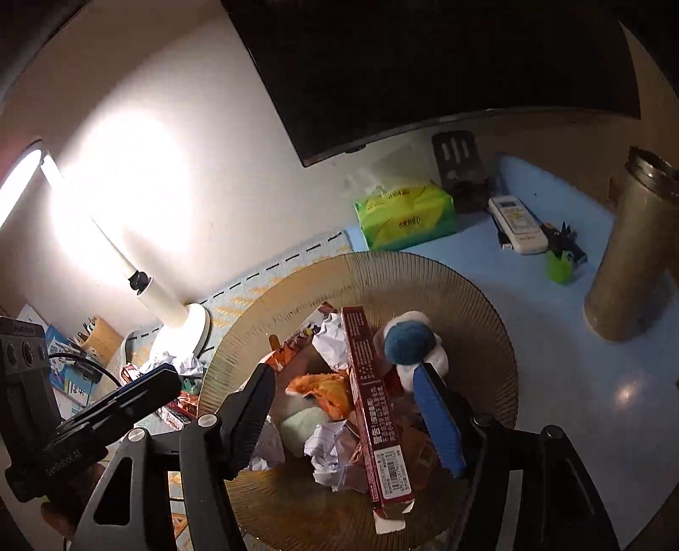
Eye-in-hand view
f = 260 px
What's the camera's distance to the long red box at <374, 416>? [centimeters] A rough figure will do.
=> 15 cm.
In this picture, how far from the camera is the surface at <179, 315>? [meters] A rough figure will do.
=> 0.41 m.
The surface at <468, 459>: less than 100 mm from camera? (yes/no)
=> Yes.
